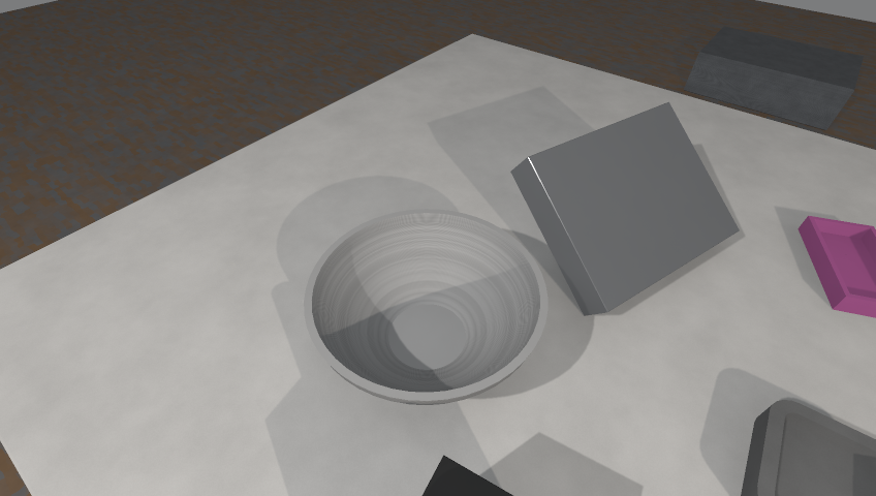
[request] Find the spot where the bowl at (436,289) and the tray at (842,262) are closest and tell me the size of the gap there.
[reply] 25.5 cm.
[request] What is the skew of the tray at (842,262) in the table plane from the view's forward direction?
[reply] 15 deg.
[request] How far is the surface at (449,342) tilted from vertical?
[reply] 90 deg.
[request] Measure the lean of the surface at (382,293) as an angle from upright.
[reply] 49 deg.
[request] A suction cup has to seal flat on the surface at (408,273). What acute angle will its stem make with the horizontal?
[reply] 47 deg.
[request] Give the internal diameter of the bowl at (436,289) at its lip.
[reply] 15.1 cm.
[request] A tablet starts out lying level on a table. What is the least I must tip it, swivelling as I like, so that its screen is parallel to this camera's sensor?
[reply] 45 deg.
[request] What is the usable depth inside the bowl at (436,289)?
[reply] 5.7 cm.
